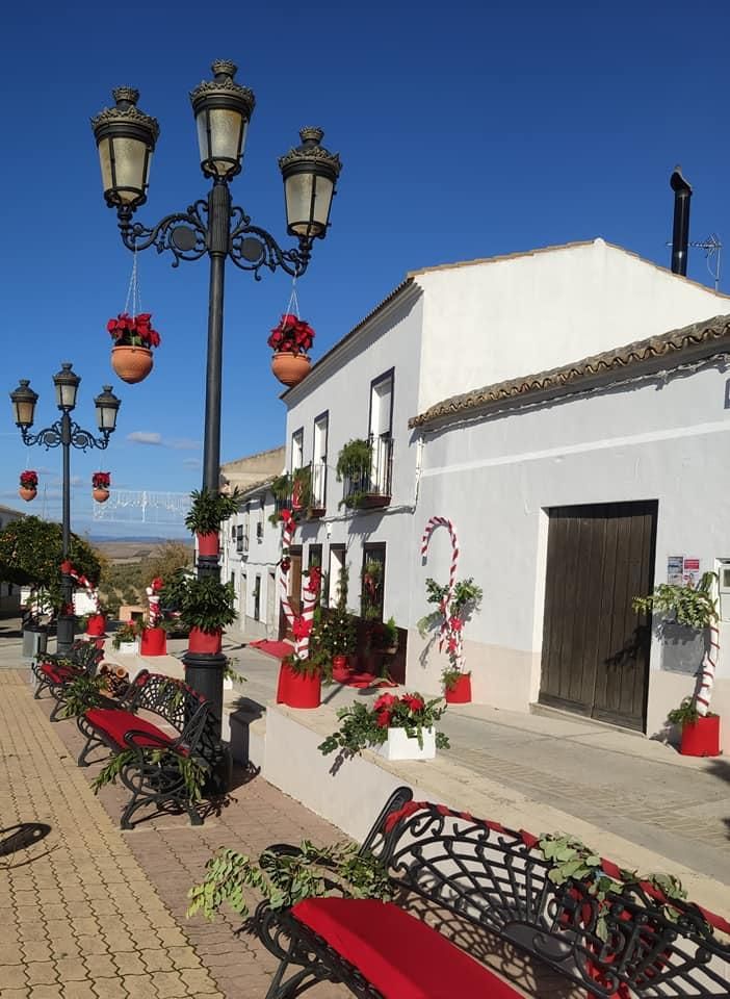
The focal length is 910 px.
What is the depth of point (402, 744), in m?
5.121
